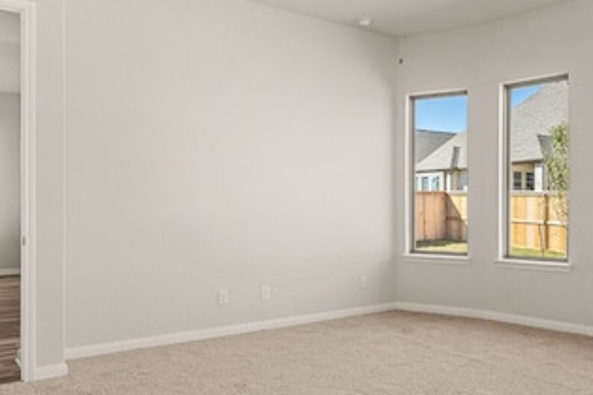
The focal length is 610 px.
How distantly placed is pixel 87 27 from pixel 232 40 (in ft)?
3.90

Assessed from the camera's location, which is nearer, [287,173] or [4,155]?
[287,173]

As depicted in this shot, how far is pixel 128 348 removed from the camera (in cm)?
499

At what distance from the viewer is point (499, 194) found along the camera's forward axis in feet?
18.8

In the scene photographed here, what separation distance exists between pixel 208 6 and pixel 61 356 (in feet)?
9.77

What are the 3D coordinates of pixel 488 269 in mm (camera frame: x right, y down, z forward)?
(1886, 713, 5770)

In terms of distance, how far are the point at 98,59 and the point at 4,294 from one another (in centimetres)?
446

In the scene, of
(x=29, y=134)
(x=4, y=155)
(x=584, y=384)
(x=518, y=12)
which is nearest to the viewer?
(x=584, y=384)

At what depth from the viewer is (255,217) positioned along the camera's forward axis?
5.66 metres

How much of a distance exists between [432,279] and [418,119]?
1726mm

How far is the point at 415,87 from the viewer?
642 cm

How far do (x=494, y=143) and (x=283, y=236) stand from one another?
2.22 m

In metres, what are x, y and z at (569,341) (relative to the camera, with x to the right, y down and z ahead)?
(2.23, 1.18, 4.70)

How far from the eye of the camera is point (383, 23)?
6083 millimetres

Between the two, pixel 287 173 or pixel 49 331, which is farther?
pixel 287 173

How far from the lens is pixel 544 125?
5.46m

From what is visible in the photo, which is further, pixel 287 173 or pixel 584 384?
pixel 287 173

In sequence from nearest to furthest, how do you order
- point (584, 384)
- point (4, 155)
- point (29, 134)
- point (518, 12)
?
point (584, 384)
point (29, 134)
point (518, 12)
point (4, 155)

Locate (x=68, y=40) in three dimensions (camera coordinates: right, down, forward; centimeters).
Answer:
(-161, -114, 483)

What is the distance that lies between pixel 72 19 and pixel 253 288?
8.41 feet

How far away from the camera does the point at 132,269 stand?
5051 mm

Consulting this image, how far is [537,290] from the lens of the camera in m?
5.33

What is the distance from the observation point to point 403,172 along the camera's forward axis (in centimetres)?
648
